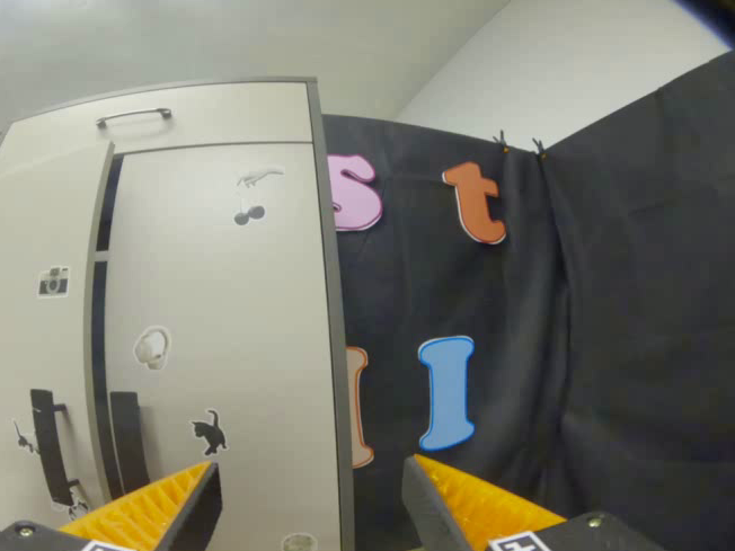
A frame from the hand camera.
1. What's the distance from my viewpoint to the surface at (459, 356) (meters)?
0.862
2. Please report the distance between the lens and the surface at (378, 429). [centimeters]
77.2
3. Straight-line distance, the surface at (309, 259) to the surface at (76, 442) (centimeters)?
32.5
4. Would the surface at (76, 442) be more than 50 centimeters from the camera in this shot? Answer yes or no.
no
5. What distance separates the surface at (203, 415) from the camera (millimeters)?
310
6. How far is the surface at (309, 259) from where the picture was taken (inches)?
15.4
